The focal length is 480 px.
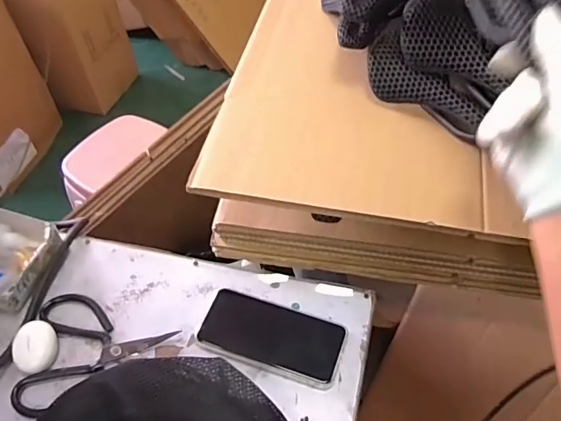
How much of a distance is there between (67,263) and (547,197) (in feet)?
1.799

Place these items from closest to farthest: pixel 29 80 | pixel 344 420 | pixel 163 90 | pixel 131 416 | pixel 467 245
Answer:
pixel 131 416
pixel 344 420
pixel 467 245
pixel 29 80
pixel 163 90

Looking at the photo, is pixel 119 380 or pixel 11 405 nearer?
pixel 119 380

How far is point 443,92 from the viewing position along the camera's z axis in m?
0.540

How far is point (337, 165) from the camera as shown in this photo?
523 mm

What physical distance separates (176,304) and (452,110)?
38.6 centimetres

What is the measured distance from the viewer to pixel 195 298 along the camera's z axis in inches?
22.55

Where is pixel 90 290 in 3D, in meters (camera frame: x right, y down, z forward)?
(-0.239, 0.102, 0.587)

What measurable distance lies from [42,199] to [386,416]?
156.7 centimetres

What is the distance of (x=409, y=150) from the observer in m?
0.524

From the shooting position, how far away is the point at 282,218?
54.7cm

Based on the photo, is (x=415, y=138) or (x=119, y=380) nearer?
(x=119, y=380)

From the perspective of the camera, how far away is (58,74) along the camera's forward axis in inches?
69.99

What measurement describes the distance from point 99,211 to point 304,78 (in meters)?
0.432

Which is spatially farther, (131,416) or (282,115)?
(282,115)

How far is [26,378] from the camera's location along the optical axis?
51.0cm

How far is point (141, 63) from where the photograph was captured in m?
2.159

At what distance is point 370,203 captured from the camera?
488 mm

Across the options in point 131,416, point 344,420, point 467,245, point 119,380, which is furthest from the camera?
point 467,245

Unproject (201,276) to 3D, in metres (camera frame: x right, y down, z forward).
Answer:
(-0.099, 0.084, 0.593)

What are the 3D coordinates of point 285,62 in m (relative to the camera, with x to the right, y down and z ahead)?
(0.006, -0.191, 0.643)

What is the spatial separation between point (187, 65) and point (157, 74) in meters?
0.140

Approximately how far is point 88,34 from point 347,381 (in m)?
1.713
